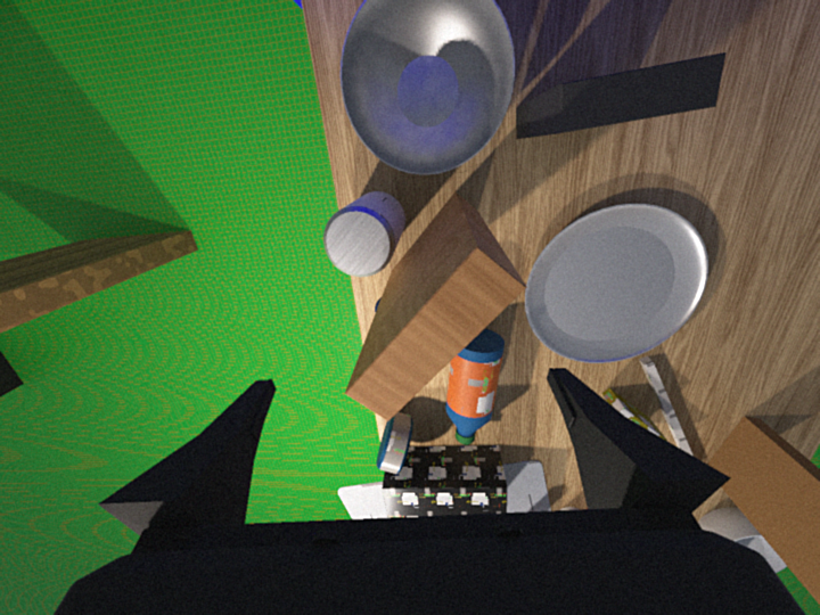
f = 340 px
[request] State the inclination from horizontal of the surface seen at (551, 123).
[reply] 90°
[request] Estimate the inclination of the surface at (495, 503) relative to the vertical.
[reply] 90°
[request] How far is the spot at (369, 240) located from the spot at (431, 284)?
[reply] 11.9cm
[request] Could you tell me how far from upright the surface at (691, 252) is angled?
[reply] 65°
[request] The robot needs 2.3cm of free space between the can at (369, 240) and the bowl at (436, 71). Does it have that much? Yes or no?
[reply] yes
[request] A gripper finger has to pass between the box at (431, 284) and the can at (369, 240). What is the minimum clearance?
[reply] 1.9cm
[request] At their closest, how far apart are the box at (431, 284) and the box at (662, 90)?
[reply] 8.2cm
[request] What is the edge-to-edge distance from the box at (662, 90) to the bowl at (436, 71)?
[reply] 1.8cm
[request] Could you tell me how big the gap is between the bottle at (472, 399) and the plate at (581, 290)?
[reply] 3.9cm
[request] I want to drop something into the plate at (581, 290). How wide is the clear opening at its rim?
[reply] 20.8cm
